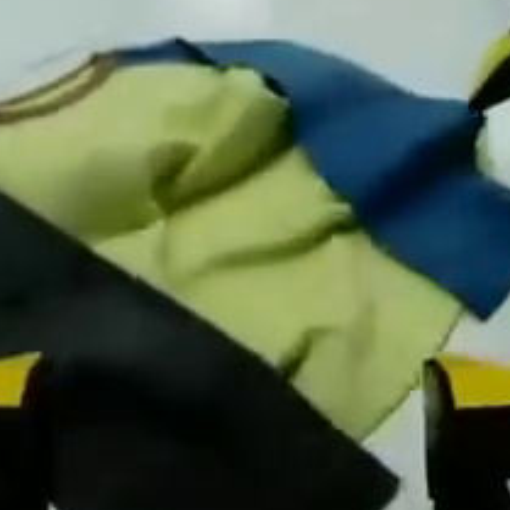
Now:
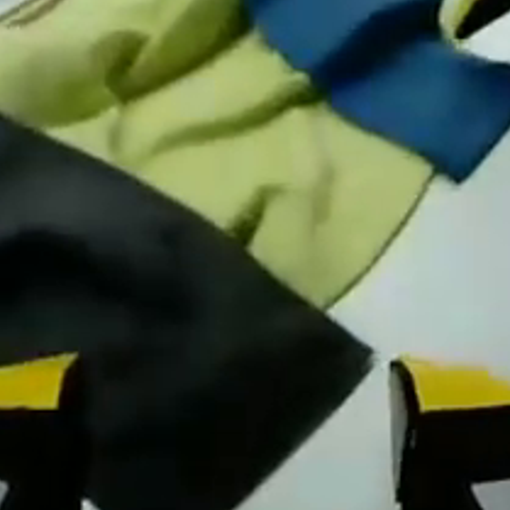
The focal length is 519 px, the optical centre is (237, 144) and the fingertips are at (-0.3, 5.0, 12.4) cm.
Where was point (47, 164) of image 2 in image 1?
[93, 282]
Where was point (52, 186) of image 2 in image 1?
[99, 308]
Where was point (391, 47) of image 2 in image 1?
[429, 178]
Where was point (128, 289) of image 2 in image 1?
[179, 420]
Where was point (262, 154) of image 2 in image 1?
[305, 286]
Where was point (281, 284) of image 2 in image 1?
[320, 415]
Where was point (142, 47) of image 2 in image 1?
[191, 158]
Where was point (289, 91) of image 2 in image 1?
[330, 220]
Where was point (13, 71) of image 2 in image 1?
[65, 180]
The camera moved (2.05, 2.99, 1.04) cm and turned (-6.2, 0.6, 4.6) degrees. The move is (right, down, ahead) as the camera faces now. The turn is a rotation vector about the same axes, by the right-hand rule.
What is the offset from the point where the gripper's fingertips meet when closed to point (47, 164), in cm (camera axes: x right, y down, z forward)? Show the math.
Match in image 1: (93, 282)
Lens distortion: too large to triangulate
Depth by eye: about 17.8 cm
Right of the camera: about -6.8 cm
Down from the camera: about 0.7 cm
Offset = (right, down, depth) - fingertips = (-6.8, 0.7, 17.8) - (-0.3, 5.0, 12.4) = (-6.5, -4.3, 5.4) cm
Between the fingers? no
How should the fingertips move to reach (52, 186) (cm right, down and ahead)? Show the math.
Match in image 1: (99, 308)
Lens distortion: too large to triangulate
Depth by eye: about 17.0 cm
Right of the camera: about -6.3 cm
Down from the camera: about 1.4 cm
Offset = (right, down, depth) - fingertips = (-6.3, 1.4, 17.0) - (-0.3, 5.0, 12.4) = (-6.0, -3.6, 4.6) cm
Between the fingers? no
